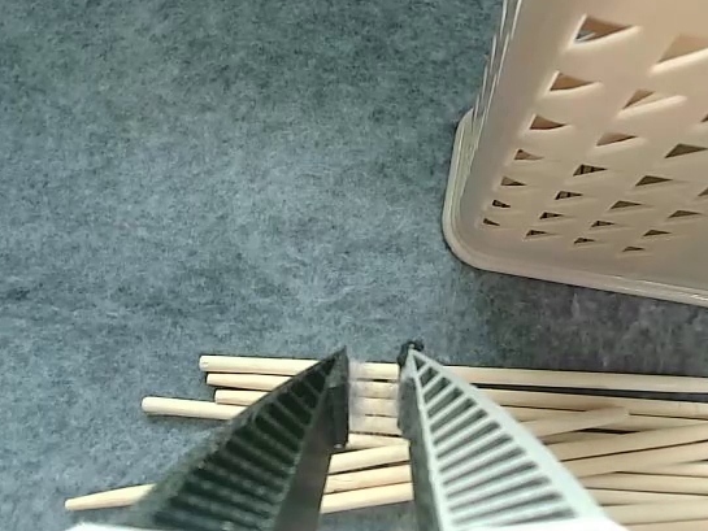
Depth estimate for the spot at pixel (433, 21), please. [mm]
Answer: Roughly 264 millimetres from the viewpoint.
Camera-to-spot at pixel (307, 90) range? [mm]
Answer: 253 millimetres or so.
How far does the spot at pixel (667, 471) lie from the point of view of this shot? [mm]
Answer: Around 189 millimetres.
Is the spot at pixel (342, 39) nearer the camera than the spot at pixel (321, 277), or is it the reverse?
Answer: The spot at pixel (321, 277), it seems.
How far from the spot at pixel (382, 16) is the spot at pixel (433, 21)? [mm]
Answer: About 23 millimetres apart.
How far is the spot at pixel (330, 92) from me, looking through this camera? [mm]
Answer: 252 millimetres or so.
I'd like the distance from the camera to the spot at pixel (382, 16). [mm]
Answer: Depth: 265 millimetres.
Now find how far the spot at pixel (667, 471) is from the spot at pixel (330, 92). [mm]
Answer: Around 191 millimetres, point to point.
